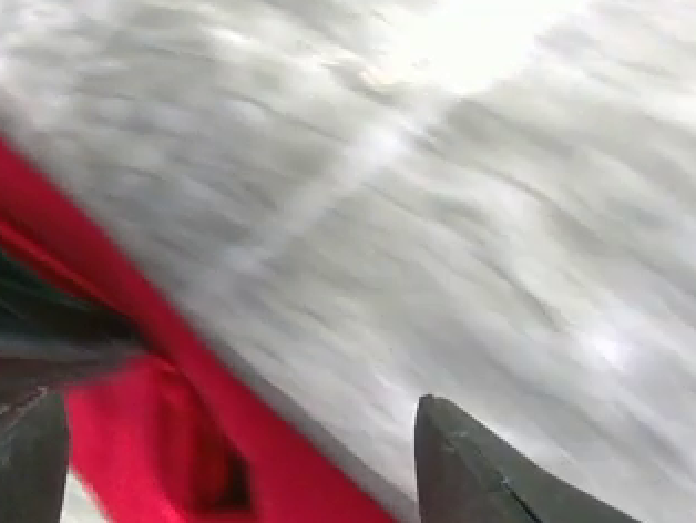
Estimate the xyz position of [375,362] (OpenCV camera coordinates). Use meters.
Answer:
(0.007, 0.027, 0.234)

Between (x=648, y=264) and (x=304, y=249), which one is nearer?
(x=648, y=264)

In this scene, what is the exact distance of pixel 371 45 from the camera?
0.677ft

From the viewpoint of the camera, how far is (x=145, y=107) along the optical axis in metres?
0.24

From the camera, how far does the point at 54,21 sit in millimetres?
248

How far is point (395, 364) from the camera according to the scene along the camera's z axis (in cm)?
23.1

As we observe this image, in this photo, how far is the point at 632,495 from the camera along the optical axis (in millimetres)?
212

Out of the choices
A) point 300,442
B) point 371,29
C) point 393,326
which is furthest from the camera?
point 300,442

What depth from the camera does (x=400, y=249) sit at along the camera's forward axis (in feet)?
0.72

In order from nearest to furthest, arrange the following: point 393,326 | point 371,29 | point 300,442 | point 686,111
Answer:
point 686,111, point 371,29, point 393,326, point 300,442

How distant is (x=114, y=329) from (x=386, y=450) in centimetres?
8.8

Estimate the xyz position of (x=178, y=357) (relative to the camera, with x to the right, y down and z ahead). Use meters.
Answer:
(-0.051, 0.029, 0.257)

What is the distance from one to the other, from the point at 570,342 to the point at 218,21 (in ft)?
0.39

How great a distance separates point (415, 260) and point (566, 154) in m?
0.04

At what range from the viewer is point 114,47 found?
241 mm

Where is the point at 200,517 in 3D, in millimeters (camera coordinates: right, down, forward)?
(-45, 78, 258)

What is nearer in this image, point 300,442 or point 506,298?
point 506,298

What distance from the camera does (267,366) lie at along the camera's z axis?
0.25m

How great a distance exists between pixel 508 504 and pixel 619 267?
11.1cm

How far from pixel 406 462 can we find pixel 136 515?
0.10 m

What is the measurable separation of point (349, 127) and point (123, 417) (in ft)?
0.41

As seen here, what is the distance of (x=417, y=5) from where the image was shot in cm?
19.8

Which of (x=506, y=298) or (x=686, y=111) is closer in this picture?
(x=686, y=111)
